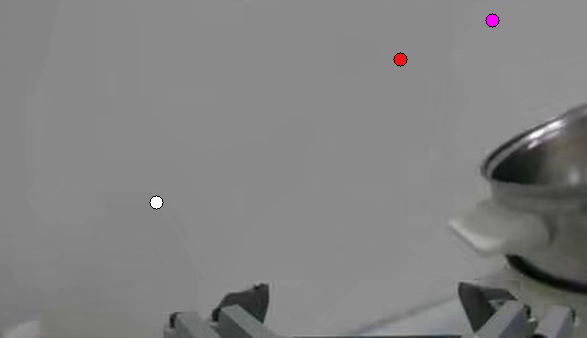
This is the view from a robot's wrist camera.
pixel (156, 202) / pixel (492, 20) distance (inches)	20.6
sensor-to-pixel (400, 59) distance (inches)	24.9
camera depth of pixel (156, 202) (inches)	26.6
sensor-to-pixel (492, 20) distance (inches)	24.4
